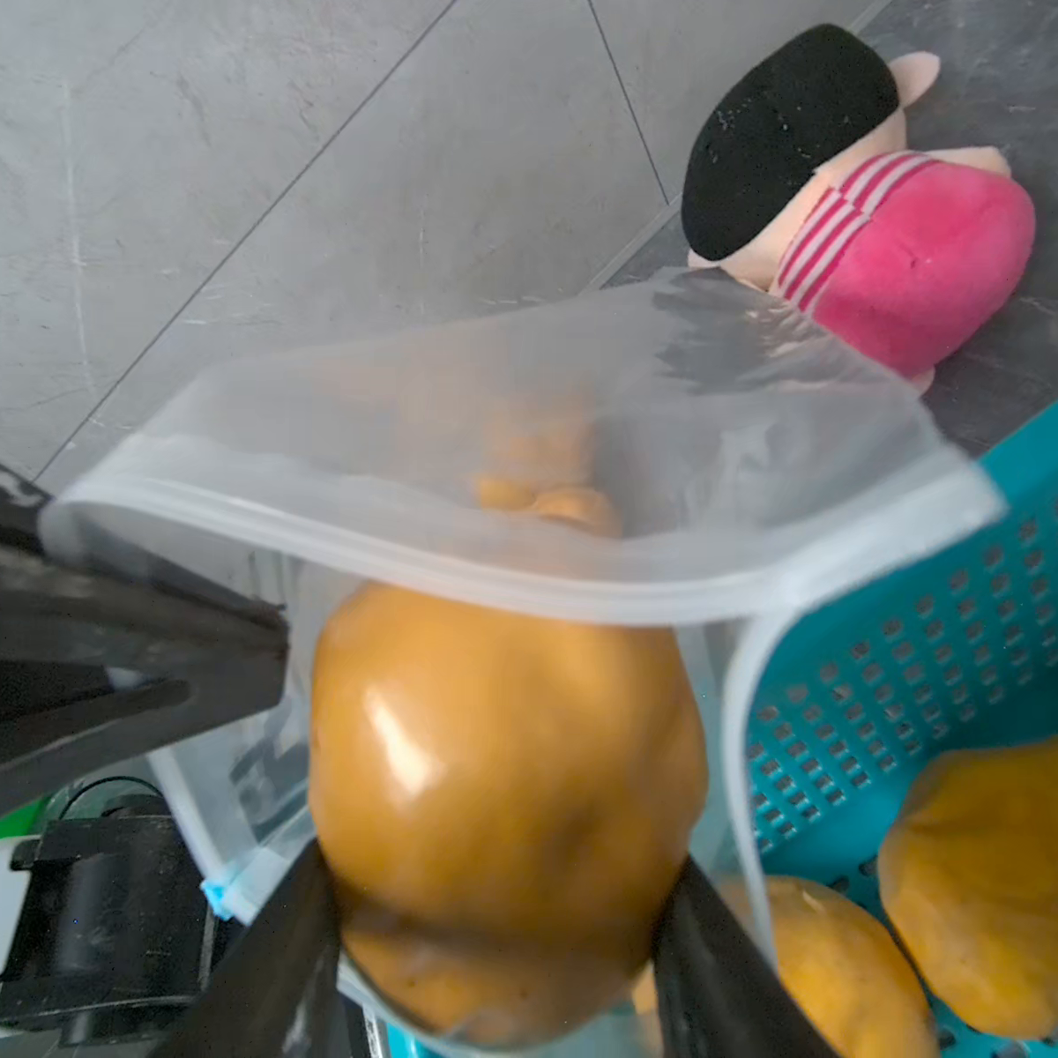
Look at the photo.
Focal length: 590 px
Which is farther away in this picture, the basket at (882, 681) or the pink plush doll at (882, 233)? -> The pink plush doll
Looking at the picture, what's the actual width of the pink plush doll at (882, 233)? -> 6.6 inches
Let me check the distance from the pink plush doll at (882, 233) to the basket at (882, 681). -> 7.2 inches
